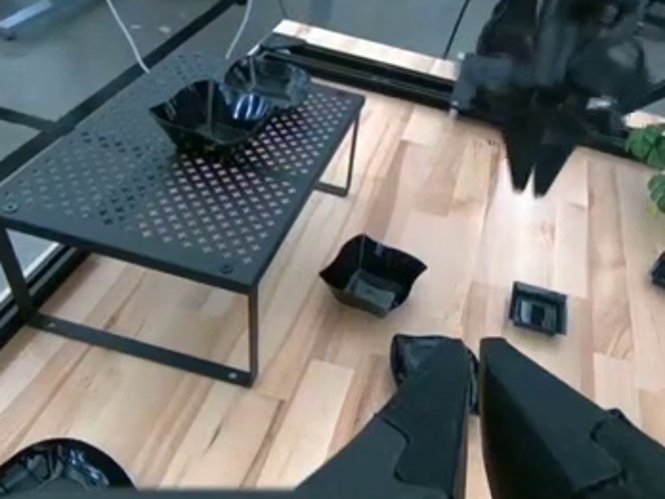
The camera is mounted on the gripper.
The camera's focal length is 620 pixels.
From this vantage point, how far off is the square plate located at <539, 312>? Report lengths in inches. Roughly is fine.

Around 25 in.

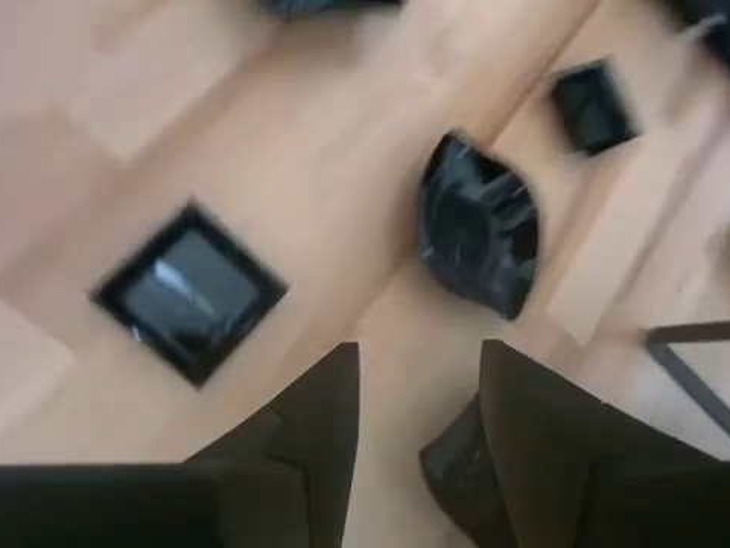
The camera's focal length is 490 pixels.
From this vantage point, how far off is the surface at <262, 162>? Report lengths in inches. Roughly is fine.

Around 10 in.

